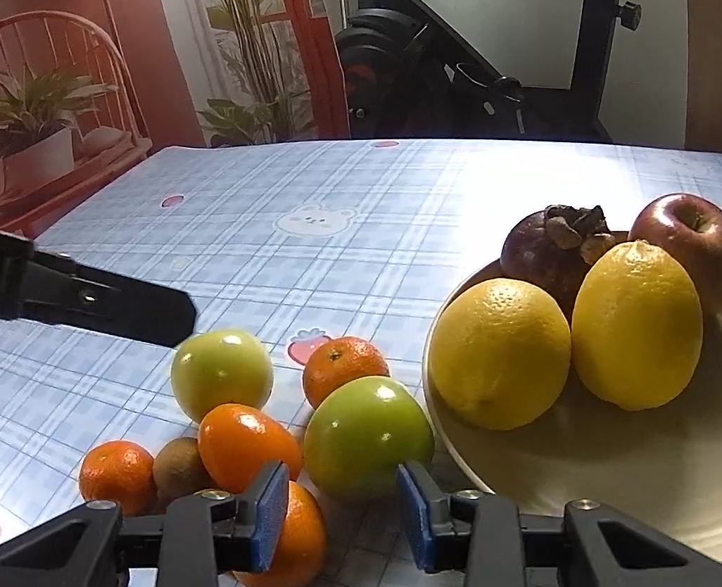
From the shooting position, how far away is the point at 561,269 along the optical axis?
197 millimetres

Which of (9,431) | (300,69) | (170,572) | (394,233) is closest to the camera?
(170,572)

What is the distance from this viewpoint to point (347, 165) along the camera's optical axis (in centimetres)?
48.2

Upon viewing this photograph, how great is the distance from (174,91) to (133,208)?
54.2 cm

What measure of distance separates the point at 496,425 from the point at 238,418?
0.09 metres

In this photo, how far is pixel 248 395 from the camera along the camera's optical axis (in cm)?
20.1

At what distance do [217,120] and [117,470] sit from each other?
0.95 m

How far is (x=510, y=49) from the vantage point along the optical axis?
3.914ft

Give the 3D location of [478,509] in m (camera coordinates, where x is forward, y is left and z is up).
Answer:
(0.089, -0.022, -0.038)

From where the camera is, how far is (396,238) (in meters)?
0.35

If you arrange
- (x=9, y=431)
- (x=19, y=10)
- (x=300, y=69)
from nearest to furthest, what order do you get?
(x=9, y=431) → (x=19, y=10) → (x=300, y=69)

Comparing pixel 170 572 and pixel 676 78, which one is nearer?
pixel 170 572

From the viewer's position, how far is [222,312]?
308 millimetres

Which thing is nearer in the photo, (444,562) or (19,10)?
(444,562)

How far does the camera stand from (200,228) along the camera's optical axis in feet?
1.38

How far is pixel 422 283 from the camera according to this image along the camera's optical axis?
298 millimetres

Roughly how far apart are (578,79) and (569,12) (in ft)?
1.12

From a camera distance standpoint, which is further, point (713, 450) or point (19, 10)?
point (19, 10)

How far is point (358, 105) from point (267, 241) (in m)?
0.98

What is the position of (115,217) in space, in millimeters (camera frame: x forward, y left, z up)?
(492, 245, 81)

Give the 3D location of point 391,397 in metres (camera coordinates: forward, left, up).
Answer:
(0.166, -0.010, -0.033)

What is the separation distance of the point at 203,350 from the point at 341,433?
0.07m

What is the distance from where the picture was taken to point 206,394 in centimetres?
19.5
